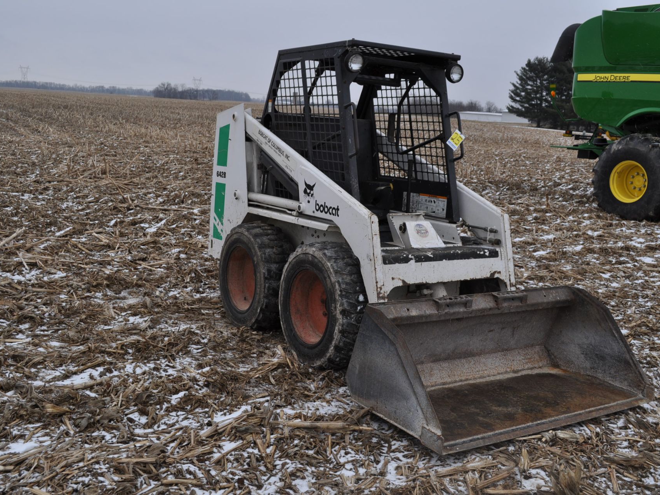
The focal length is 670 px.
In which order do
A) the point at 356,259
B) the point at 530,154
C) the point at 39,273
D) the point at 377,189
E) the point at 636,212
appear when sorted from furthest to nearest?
the point at 530,154 > the point at 636,212 > the point at 39,273 > the point at 377,189 > the point at 356,259

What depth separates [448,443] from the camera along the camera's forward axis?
3150mm

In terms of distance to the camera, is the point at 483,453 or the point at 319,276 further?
the point at 319,276

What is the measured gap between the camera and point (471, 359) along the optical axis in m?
4.14

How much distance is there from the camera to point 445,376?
13.1ft

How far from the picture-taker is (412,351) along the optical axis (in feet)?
12.8

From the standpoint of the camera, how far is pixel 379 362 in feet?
11.6

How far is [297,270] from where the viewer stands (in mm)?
4412

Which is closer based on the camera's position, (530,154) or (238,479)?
(238,479)

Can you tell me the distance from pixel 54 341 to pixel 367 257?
2.32m

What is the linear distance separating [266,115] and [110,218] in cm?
394

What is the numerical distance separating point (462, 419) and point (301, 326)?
138 centimetres

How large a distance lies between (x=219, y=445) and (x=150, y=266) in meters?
3.80

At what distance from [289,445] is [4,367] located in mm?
1988

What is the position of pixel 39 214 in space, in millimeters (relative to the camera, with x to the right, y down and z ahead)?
(-3619, -407, 8444)

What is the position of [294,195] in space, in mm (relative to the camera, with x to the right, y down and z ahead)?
(-257, -371, 4827)

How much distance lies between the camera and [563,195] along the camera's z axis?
1122 centimetres

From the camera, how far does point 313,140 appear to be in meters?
4.92

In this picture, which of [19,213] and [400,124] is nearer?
[400,124]

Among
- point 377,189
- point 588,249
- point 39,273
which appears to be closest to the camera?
point 377,189

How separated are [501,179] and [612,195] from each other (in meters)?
3.75

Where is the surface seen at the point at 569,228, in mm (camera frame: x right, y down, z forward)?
(3091, -241, 8596)

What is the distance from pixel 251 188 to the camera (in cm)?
540
